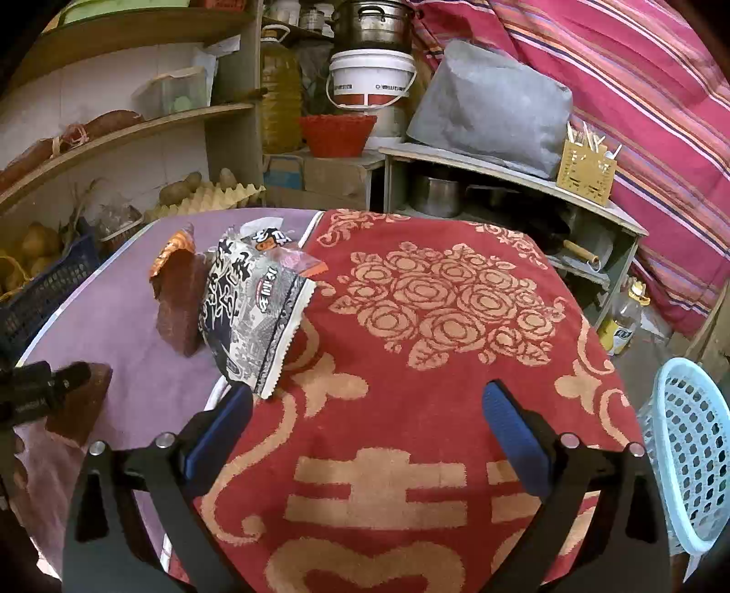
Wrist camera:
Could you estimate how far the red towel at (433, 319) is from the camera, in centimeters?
Roughly 24.2cm.
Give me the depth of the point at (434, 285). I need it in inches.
Roughly 11.1in.
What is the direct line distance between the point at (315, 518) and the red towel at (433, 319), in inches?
Roughly 7.2in.
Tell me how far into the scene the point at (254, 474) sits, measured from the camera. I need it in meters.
Roughly 0.131m.
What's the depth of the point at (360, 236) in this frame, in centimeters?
Roughly 35.7cm.
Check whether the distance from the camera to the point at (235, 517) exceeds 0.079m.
Yes.
